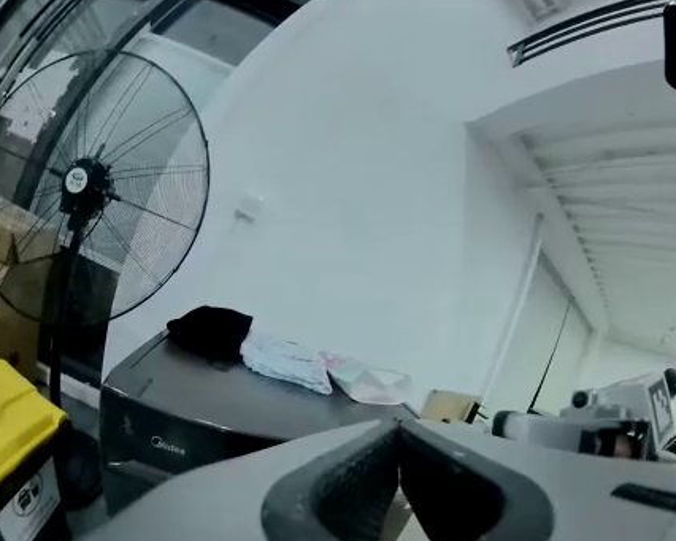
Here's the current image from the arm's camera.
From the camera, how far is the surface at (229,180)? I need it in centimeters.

roughly 97.8 centimeters

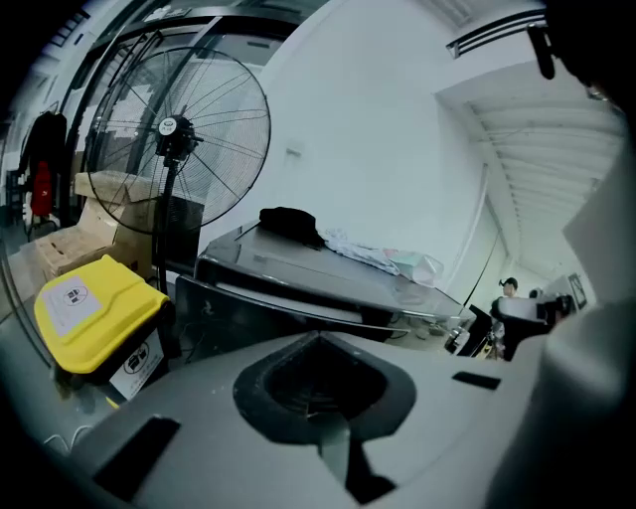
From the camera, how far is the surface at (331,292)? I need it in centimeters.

roughly 13.8 centimeters

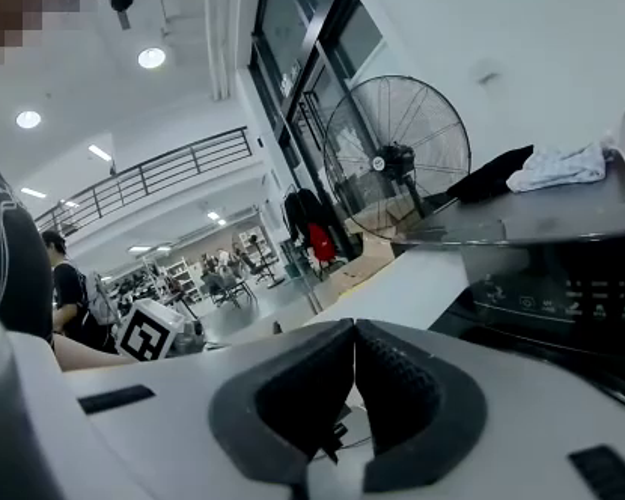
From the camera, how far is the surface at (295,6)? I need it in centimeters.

roughly 191.5 centimeters

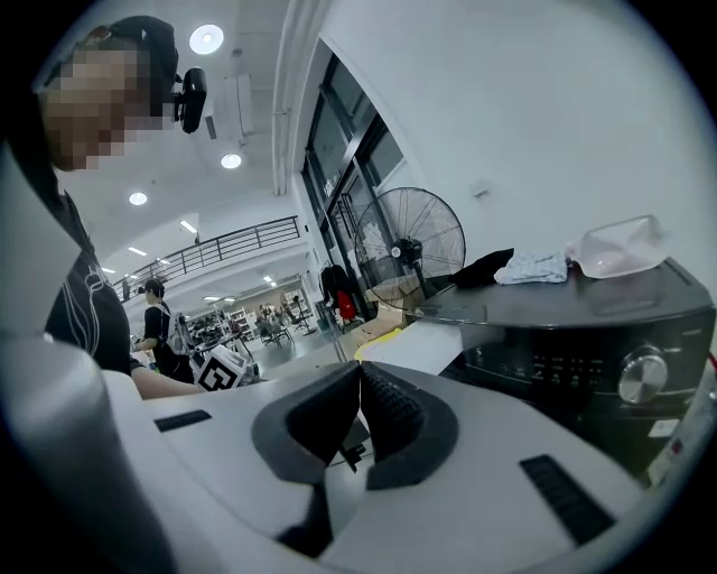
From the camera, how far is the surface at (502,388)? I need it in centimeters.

roughly 20.7 centimeters

